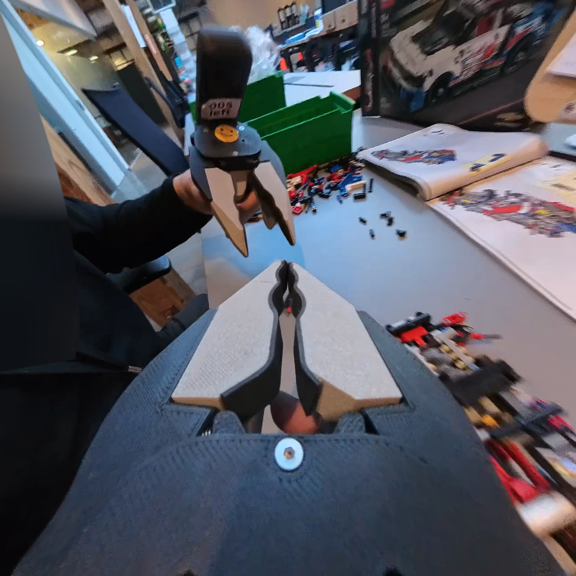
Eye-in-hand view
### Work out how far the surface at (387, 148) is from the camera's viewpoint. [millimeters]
537

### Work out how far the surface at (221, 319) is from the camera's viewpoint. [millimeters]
91

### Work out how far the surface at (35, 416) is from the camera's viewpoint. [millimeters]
200

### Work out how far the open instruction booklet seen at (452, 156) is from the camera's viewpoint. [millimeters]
424

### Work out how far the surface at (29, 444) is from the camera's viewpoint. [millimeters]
192

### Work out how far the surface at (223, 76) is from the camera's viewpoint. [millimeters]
216

